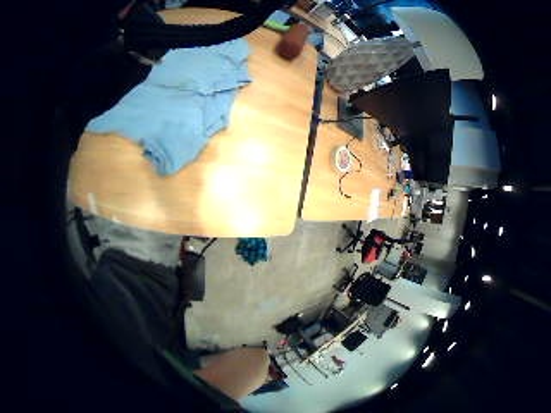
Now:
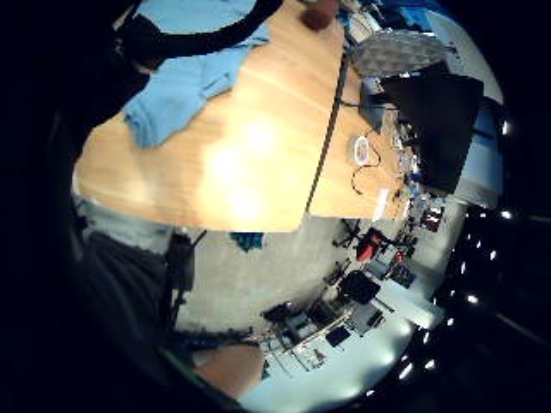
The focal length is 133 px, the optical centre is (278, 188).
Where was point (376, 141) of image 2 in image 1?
[358, 148]
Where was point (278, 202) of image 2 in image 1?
[272, 211]
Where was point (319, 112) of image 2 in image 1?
[298, 134]
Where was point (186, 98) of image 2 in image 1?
[193, 138]
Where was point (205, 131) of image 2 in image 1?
[210, 161]
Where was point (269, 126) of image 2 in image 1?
[258, 152]
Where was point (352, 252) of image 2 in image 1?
[357, 256]
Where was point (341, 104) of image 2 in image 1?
[319, 121]
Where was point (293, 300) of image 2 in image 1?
[305, 310]
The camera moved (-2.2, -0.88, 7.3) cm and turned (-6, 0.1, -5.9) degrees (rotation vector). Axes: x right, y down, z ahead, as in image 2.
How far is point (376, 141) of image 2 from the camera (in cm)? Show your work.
In image 1: (358, 148)
Lens distortion: too large to triangulate
Depth by eye ~ 53.0 cm
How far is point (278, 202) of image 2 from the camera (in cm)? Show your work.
In image 1: (272, 211)
Lens distortion: small
Corrected for the turn = (272, 211) rotated by (6, -0.1, 5.9) degrees = (270, 196)
Shift in x = 270 - 278 = -8 px, too small to triangulate
Depth by eye ~ 30.5 cm
